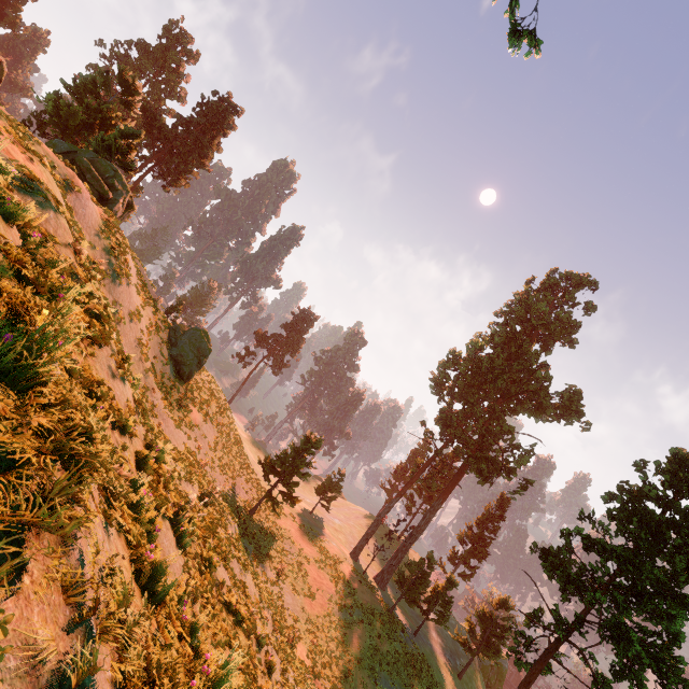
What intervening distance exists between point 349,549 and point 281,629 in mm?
26936

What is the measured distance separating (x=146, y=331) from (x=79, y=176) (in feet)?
28.6

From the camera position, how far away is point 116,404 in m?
6.95

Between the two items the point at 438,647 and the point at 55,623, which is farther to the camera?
the point at 438,647

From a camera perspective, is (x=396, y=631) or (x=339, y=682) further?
(x=396, y=631)

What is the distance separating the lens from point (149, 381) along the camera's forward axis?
18766 millimetres

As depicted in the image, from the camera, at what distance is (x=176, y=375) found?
81.3 ft

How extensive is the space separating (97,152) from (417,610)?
50216 mm

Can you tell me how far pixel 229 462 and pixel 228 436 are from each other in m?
2.44

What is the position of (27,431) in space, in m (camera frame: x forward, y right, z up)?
(1.89, -1.74, -0.48)

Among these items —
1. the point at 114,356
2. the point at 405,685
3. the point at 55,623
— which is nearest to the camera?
the point at 55,623

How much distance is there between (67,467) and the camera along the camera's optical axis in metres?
2.15

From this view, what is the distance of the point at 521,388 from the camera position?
121ft

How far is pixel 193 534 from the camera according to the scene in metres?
9.48

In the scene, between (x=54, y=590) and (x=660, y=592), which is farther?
(x=660, y=592)

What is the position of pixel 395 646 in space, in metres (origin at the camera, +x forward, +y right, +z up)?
(26.73, 3.97, -23.43)

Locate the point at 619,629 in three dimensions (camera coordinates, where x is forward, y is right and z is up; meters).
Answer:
(16.19, 12.92, -13.38)

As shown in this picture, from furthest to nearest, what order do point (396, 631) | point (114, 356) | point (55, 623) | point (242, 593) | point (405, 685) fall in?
point (396, 631)
point (405, 685)
point (242, 593)
point (114, 356)
point (55, 623)

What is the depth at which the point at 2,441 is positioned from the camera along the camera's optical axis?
65.3 inches

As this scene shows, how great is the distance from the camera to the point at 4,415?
1772 millimetres

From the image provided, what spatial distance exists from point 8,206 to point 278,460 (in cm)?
2813

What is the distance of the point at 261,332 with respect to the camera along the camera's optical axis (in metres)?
60.4

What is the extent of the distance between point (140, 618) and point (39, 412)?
6.86 feet
